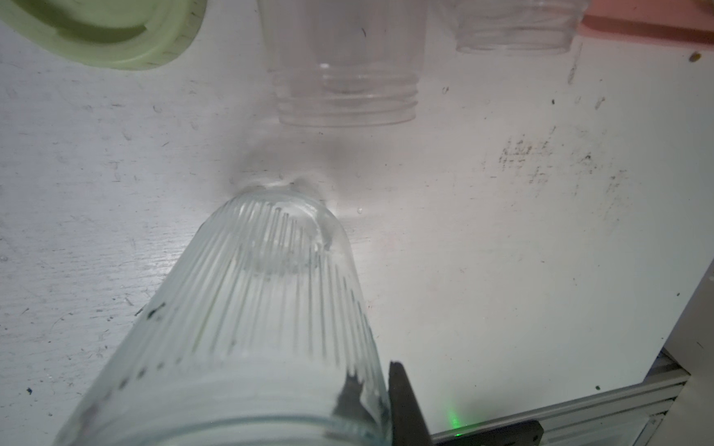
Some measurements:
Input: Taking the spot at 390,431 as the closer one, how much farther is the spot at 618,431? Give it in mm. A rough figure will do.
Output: The gap is 308 millimetres.
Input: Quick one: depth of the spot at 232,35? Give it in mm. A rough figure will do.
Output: Maybe 133 millimetres.
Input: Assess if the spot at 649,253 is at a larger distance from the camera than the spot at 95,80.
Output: Yes
